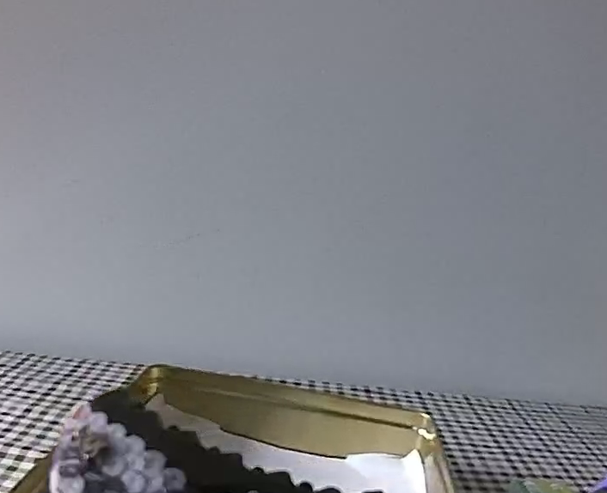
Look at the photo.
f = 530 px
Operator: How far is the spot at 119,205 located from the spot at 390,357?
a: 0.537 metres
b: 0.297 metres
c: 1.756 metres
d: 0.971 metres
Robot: b
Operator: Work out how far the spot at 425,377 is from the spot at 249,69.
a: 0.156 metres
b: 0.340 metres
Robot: b
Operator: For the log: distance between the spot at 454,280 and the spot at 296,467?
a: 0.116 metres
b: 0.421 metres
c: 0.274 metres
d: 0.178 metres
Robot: c
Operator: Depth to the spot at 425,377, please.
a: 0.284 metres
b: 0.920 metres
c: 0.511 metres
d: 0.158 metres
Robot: c
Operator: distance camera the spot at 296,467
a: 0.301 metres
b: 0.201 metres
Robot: a
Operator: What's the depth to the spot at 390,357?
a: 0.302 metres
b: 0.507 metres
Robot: b
